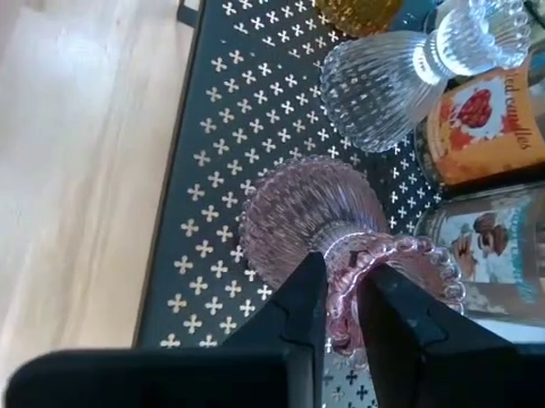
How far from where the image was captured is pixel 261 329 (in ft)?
0.206

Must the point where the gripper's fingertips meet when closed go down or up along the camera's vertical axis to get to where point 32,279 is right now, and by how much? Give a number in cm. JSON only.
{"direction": "down", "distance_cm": 2.9}

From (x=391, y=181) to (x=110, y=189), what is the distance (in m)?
0.195

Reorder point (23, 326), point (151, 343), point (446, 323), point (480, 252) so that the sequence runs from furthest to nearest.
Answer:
1. point (23, 326)
2. point (480, 252)
3. point (151, 343)
4. point (446, 323)

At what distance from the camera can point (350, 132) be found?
0.198 metres

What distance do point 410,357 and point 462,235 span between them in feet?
0.503

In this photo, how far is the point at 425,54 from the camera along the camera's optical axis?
16.6 centimetres

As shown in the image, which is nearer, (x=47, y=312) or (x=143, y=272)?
(x=47, y=312)

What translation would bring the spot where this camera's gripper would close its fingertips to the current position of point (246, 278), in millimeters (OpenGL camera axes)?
(-33, -14, -57)

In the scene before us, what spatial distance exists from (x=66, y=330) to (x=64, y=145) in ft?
0.404

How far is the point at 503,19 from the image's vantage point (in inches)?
5.41

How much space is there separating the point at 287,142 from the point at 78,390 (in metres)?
0.157

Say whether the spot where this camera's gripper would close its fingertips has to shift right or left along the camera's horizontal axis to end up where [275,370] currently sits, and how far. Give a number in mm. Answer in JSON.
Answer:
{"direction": "left", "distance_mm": 22}

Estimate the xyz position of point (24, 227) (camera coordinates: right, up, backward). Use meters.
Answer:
(-0.157, -0.015, -0.250)

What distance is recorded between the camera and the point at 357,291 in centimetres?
9.3

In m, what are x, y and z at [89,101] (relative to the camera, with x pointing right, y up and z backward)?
(-0.129, 0.073, -0.275)

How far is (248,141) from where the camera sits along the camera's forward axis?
0.174 m

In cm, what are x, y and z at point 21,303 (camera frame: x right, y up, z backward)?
(-15.5, -6.2, -24.4)

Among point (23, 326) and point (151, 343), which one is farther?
point (23, 326)

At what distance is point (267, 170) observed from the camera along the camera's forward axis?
0.582 ft

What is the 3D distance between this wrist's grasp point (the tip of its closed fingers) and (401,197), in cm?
12.2

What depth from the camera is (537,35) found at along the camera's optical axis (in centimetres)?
17.4

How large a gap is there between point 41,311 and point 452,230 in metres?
0.258

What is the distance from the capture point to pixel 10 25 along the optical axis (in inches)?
10.27

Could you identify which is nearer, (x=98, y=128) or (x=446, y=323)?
(x=446, y=323)

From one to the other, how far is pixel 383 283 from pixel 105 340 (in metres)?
0.239

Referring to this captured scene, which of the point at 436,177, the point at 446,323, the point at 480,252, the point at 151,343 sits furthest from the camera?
the point at 436,177
